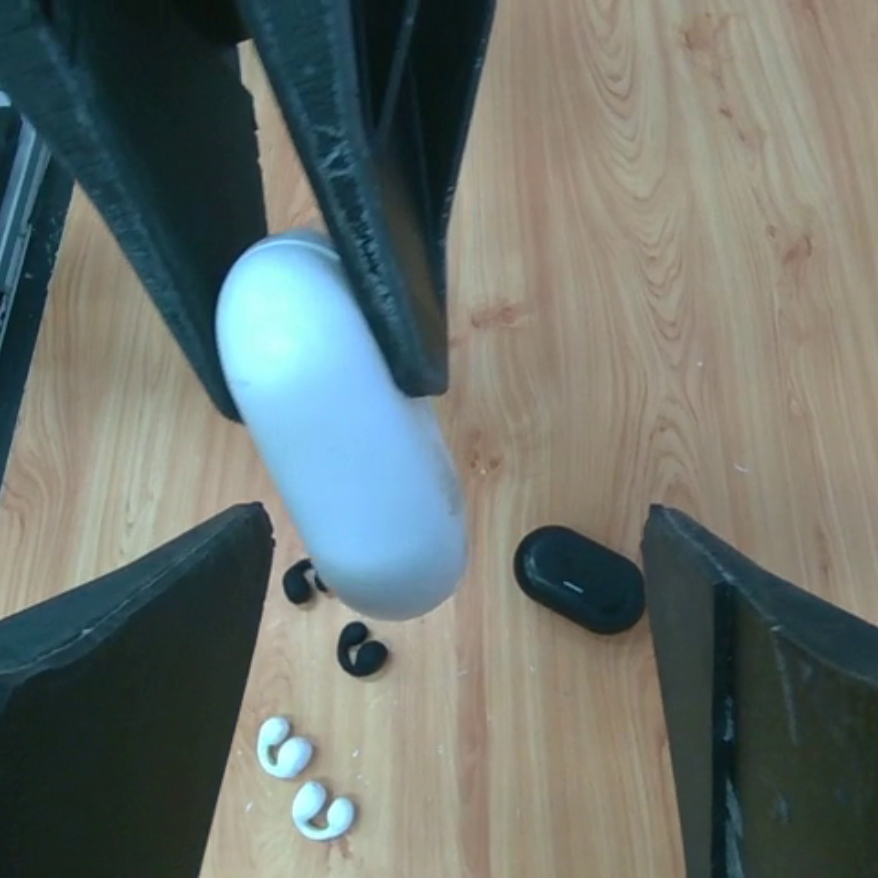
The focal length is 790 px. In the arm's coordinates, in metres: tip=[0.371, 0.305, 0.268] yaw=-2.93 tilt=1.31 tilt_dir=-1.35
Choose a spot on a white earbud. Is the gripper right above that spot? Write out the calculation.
White earbud: at (311, 796)
Spot straight below the gripper: (447, 529)
Gap right in the image ~ -0.077 m
Gap up in the image ~ -0.046 m
Image right, in the arm's axes = (cos(yaw), sin(yaw)) = (cos(-2.93), sin(-2.93)) = (-0.978, -0.210)
Image up, in the arm's axes = (-sin(yaw), cos(yaw)) = (0.210, -0.978)
Move = gap right * image right + gap up * image up = -0.077 * (-0.978, -0.210) + (-0.046) * (0.210, -0.978) = (0.066, 0.061) m
New position = tip + move = (0.371, 0.305) + (0.066, 0.061) = (0.437, 0.366) m
Distance to move = sqrt(0.066**2 + 0.061**2) = 0.090 m
Lined up (within 0.02 m)? 0.090 >= 0.02, so no
